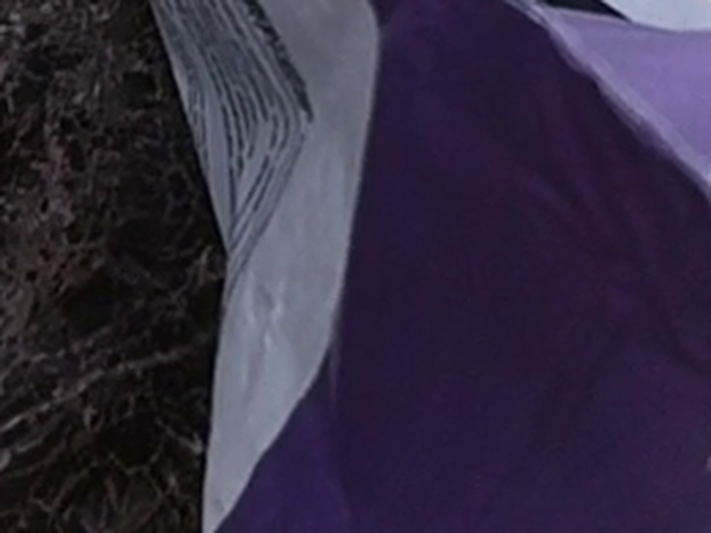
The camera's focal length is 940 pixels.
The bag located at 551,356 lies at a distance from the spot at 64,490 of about 0.114 m.
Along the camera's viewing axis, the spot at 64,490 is 0.148 m out.
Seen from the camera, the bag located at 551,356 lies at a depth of 0.056 m.
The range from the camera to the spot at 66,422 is 0.151 m.
